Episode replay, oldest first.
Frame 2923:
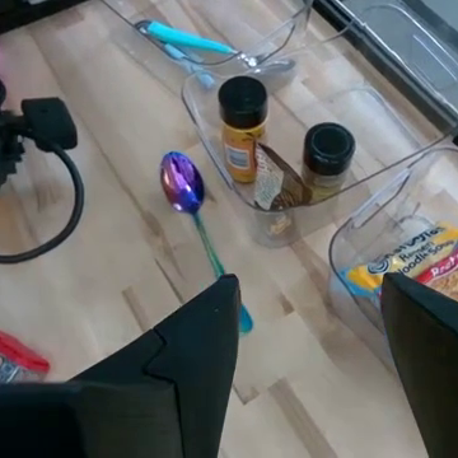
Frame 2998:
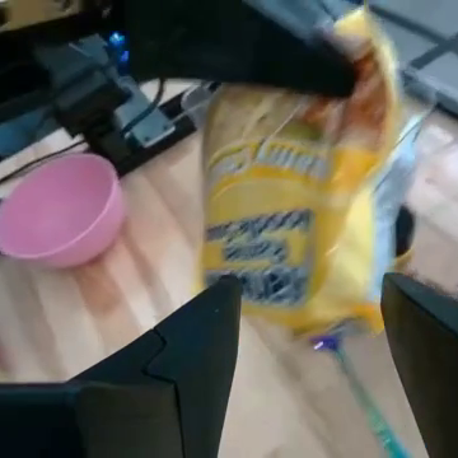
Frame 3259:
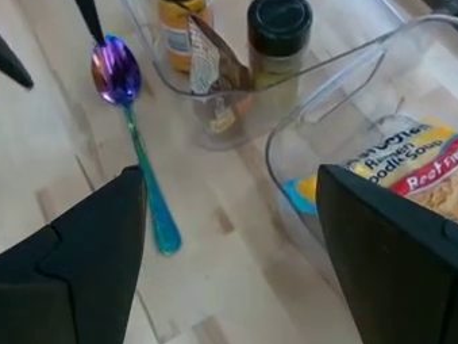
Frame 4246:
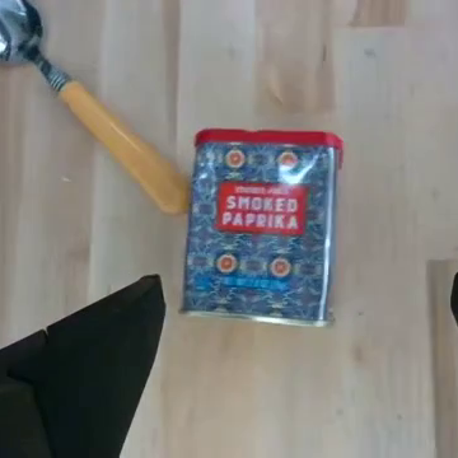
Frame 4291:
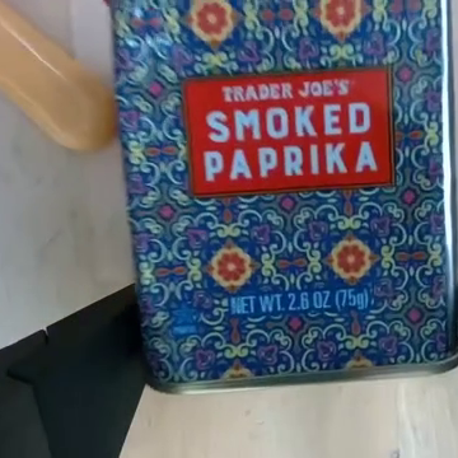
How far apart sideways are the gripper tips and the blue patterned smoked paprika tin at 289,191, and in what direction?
9 mm left
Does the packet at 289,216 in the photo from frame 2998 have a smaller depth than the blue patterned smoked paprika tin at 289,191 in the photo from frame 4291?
No
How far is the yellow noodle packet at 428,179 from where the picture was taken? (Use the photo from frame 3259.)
275 mm
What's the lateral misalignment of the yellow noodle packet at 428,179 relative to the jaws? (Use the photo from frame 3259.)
133 mm right
